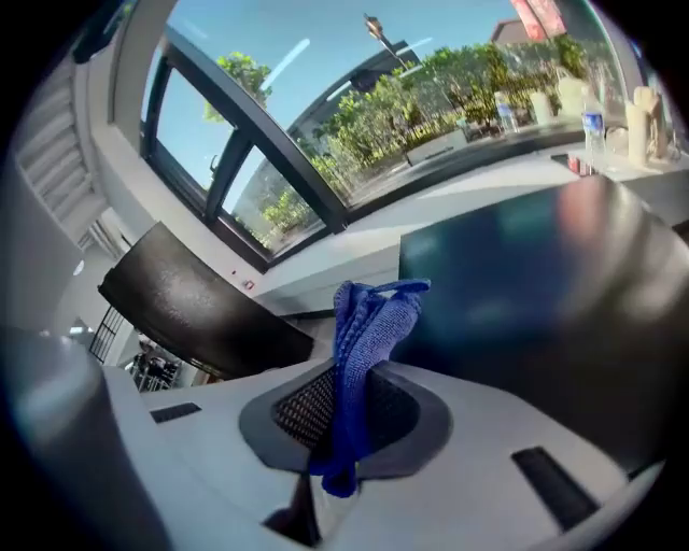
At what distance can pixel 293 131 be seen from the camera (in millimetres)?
570

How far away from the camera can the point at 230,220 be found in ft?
3.624

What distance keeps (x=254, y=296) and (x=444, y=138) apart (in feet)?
4.687

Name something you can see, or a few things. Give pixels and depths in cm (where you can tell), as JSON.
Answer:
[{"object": "black mini fridge", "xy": [537, 280]}, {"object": "blue cloth", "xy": [366, 322], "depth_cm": 10.0}]

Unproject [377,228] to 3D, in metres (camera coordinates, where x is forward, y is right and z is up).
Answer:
(0.593, 0.104, 0.183)

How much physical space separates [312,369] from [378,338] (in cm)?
4.3

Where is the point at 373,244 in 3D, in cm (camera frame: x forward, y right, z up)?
(53.7, 7.8, 10.9)

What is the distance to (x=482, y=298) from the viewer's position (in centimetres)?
14.0

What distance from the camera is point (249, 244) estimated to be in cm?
127.0

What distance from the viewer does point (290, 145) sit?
0.581 meters

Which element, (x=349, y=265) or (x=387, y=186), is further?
(x=387, y=186)

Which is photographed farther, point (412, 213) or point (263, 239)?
point (263, 239)

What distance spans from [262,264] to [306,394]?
1.494 meters

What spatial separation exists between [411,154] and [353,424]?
2.686 feet

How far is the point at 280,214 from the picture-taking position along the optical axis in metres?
0.965

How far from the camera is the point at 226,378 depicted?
0.616 metres

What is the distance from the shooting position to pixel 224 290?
0.665m
